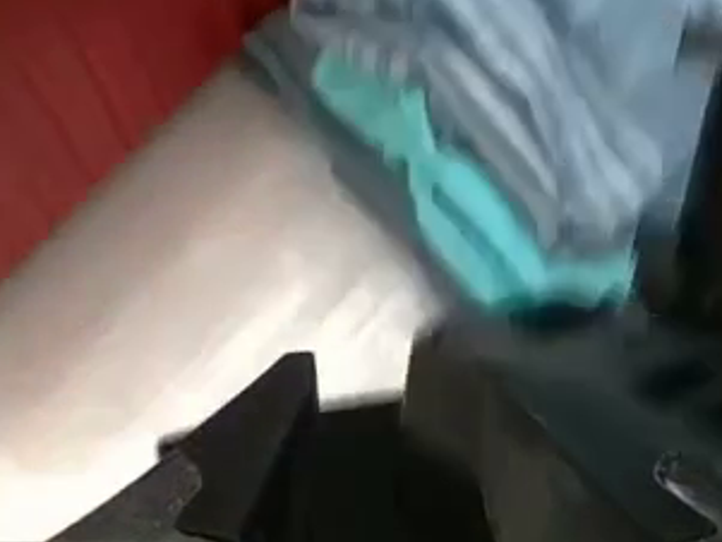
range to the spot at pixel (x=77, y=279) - 466 millimetres
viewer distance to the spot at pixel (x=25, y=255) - 455 millimetres
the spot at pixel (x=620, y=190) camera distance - 359 millimetres
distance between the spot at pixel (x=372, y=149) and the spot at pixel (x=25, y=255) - 216 millimetres
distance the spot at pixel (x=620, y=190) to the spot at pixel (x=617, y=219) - 14 millimetres
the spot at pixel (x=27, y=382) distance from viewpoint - 441 millimetres
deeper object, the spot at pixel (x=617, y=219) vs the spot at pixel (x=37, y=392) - the spot at pixel (x=37, y=392)
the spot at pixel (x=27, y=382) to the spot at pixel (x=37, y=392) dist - 9 millimetres
